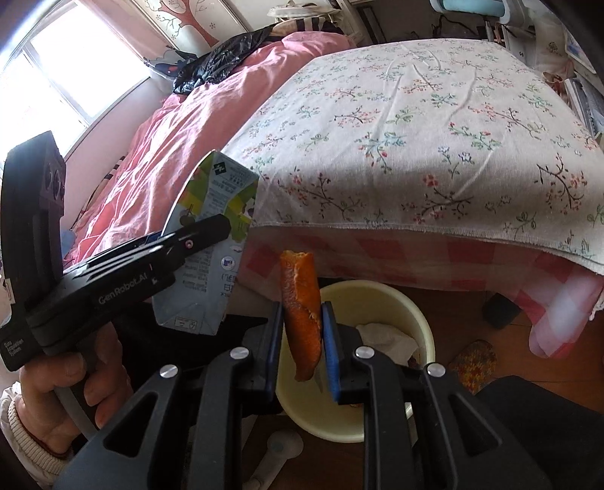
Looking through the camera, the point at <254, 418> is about 48 centimetres away.
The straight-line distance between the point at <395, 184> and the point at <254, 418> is 61 centimetres.
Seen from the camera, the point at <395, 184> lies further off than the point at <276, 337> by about 7 centimetres.
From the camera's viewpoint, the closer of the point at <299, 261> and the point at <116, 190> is the point at <299, 261>.
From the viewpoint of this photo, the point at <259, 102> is 39 centimetres away.
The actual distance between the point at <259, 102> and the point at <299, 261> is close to 42 centimetres.
